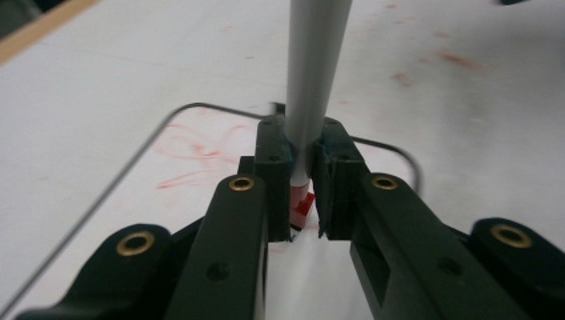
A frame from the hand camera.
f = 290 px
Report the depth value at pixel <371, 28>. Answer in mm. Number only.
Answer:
246
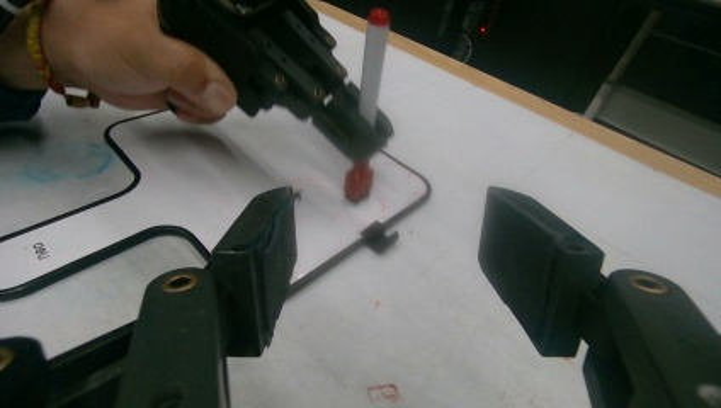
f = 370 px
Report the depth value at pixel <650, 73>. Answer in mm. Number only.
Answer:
1328
